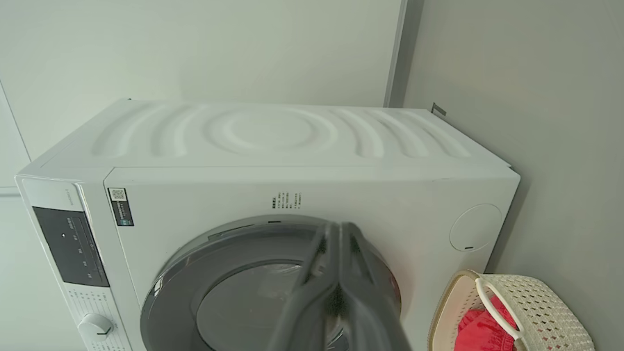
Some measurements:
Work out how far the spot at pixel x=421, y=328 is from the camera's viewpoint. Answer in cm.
67.6 cm
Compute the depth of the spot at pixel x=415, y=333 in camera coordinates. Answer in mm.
677 mm
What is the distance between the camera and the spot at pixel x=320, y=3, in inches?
36.0 in
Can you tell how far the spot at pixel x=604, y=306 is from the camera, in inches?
16.2 in
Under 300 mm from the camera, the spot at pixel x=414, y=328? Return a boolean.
false
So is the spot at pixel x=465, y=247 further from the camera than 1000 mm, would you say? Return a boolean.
false
